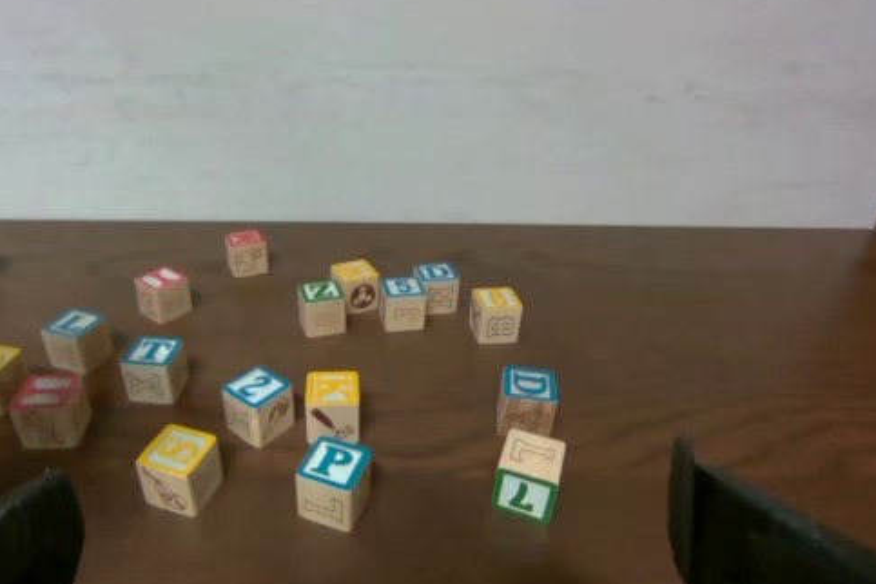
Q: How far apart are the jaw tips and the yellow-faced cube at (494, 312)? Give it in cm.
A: Something like 34.6 cm.
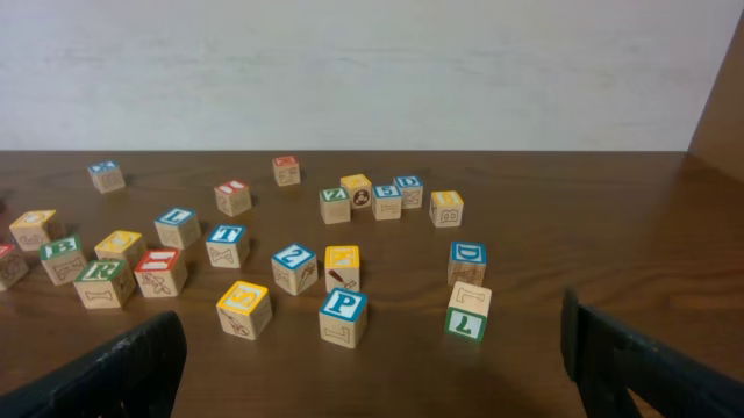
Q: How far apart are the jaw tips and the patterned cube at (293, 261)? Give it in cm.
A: Something like 24.8 cm.
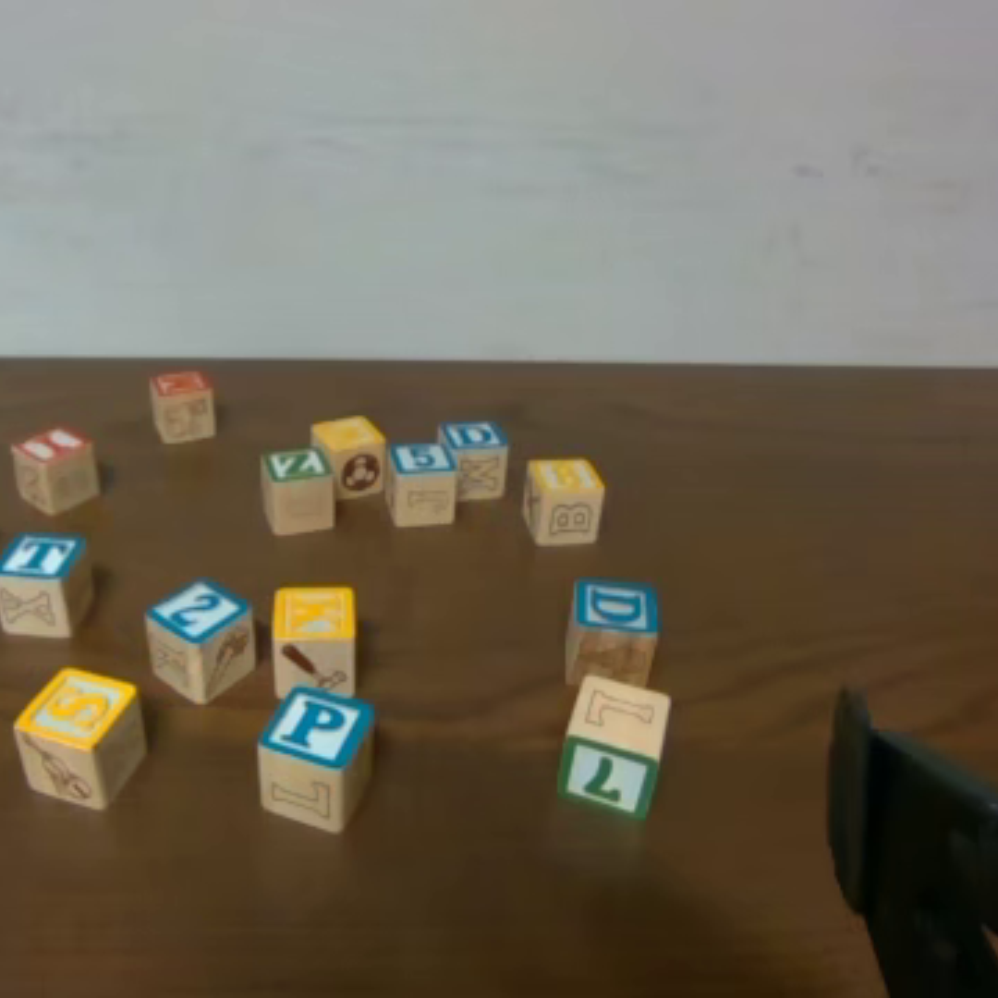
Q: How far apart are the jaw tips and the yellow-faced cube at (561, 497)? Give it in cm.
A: Something like 34.4 cm.
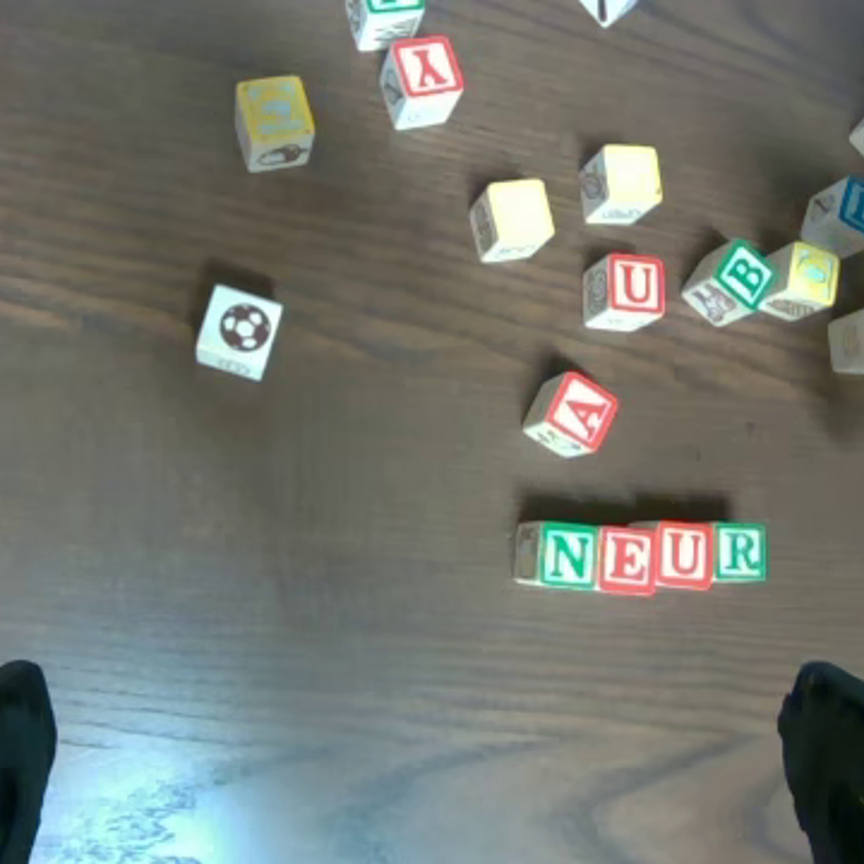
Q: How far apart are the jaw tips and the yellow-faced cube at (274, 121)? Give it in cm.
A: Something like 31.9 cm.
